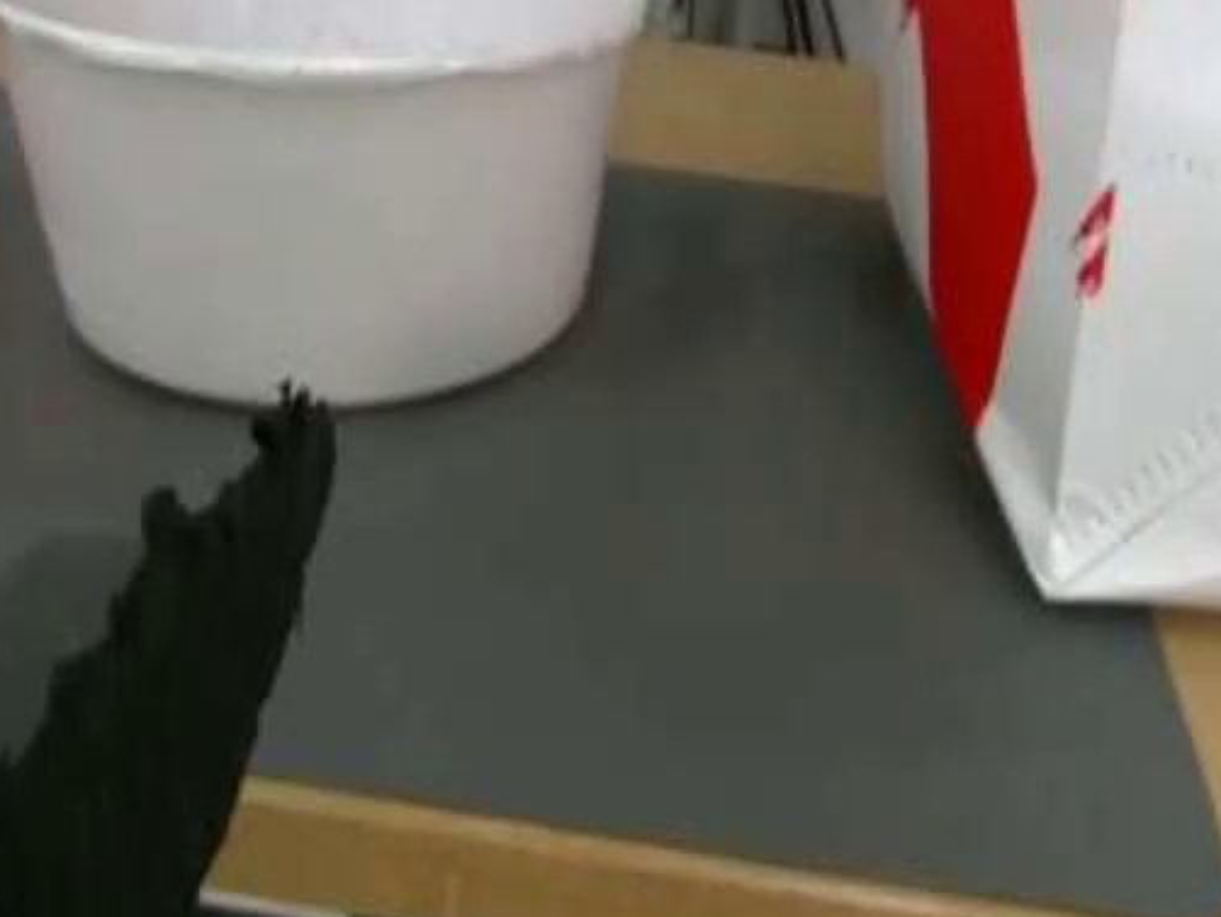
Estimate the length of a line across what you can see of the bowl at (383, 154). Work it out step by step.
Real span: about 18.5 cm
Opposite edges: (25, 154), (604, 154)
Span in the image = 604 - 25 = 579 px
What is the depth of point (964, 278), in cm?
36.4
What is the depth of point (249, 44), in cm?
51.8
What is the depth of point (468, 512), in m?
0.365
